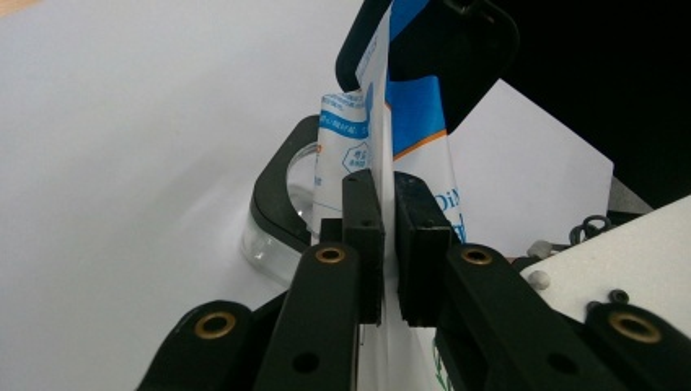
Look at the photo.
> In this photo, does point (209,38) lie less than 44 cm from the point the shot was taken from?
Yep.
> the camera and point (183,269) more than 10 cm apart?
Yep.
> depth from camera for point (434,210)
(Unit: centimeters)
Around 8.6 cm.
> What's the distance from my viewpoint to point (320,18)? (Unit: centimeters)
Around 36.1 cm.
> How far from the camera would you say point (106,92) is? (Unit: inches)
Around 9.8 in.
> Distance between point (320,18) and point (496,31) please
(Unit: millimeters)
Around 250 mm.
